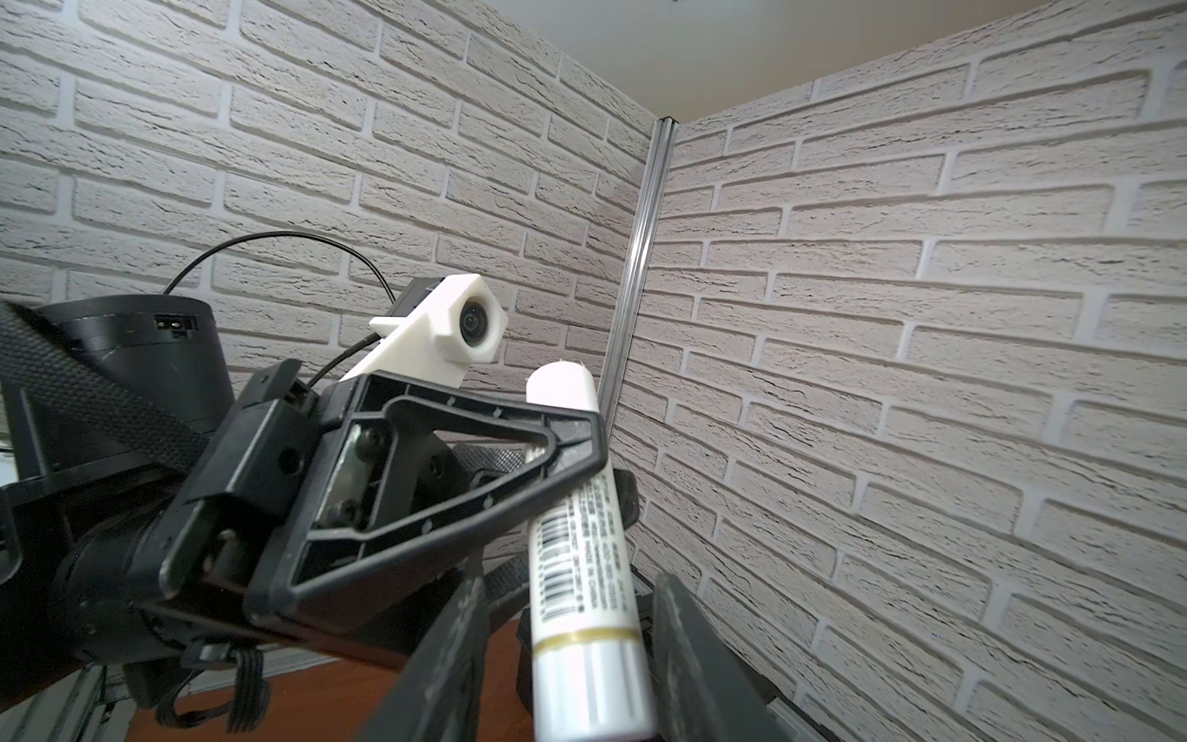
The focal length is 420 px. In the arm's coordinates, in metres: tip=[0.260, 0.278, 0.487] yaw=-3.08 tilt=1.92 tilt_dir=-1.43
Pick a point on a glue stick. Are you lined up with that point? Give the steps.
Glue stick: at (591, 676)
Going straight down, the gripper lands at: (575, 601)
Error right in the picture ≈ 0.004 m
Error up in the picture ≈ -0.010 m
Picture right, in the arm's axes = (cos(yaw), sin(yaw)) = (cos(-3.08), sin(-3.08)) = (-0.998, -0.062)
Picture up, in the arm's axes = (-sin(yaw), cos(yaw)) = (0.062, -0.998)
Move = error right * picture right + error up * picture up = 0.004 * (-0.998, -0.062) + (-0.010) * (0.062, -0.998) = (-0.005, 0.010) m
New position = tip + move = (0.260, 0.278) + (-0.005, 0.010) = (0.255, 0.288) m
Distance to move = sqrt((-0.005)^2 + 0.010^2) = 0.011 m
Lined up (within 0.02 m)? 0.011 < 0.02, so yes
